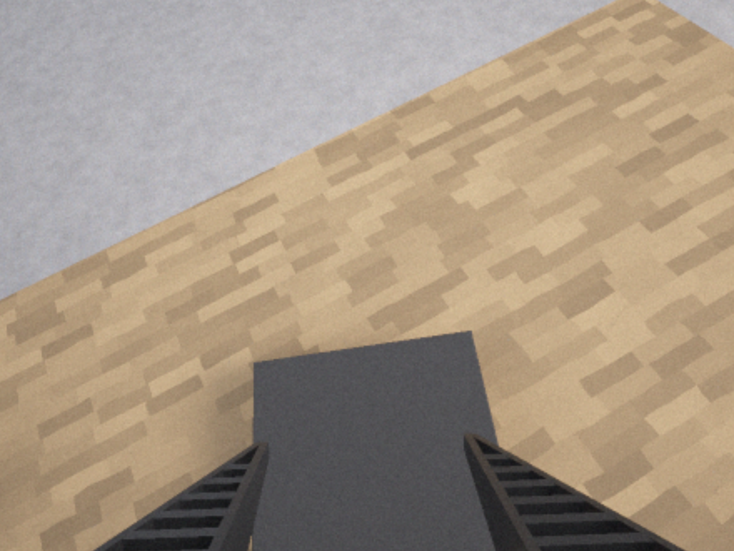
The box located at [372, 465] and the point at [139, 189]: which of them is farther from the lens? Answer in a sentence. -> Of the box located at [372, 465] and the point at [139, 189], the one sitting further away is the point at [139, 189].
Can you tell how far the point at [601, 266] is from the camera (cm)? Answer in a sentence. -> The point at [601, 266] sits 29.2 cm from the camera.
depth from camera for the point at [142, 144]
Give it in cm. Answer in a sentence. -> The estimated depth of the point at [142, 144] from the camera is 166.8 cm.
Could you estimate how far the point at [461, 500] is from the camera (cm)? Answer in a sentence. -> The range from the camera to the point at [461, 500] is 22.5 cm.
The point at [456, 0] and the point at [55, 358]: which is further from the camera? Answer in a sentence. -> Of the point at [456, 0] and the point at [55, 358], the one sitting further away is the point at [456, 0].
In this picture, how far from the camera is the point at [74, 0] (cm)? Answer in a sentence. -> From the lens, the point at [74, 0] is about 217.8 cm away.
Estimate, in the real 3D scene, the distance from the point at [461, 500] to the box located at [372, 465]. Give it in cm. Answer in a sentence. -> The box located at [372, 465] lies at a distance from the point at [461, 500] of about 4.4 cm.
